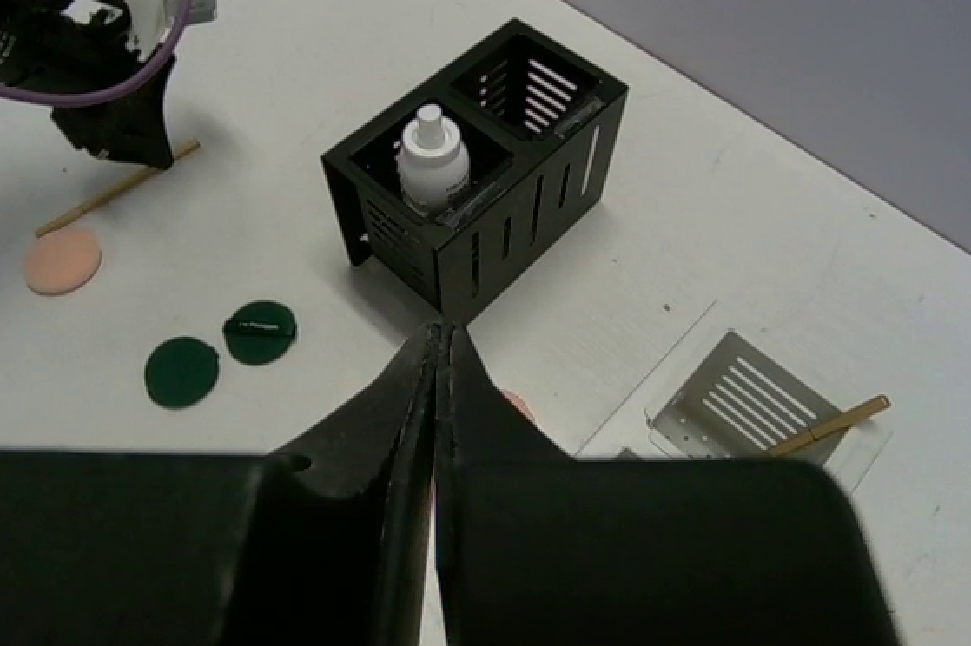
Query: If the aim is to nudge the stick seen at (190,148) so it ends up nearer the white bottle seen at (433,162), should the gripper contact the stick seen at (190,148) on its left or right side from the camera's perspective? Return JSON.
Result: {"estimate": "left"}
Query: Which way, left or right, would the stick seen at (190,148) travel in the picture if someone kicked it straight away from the white bottle seen at (433,162)? Return JSON.
Result: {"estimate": "left"}
Query: If the camera moved only as far as the stick seen at (190,148) is away, would it still fall short of the white bottle seen at (433,162)? Return JSON.
Result: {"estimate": "no"}
Query: Should the robot plan a wider path for the black slotted organizer seen at (534,110) than for the white bottle seen at (433,162)? Return JSON.
Result: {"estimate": "yes"}
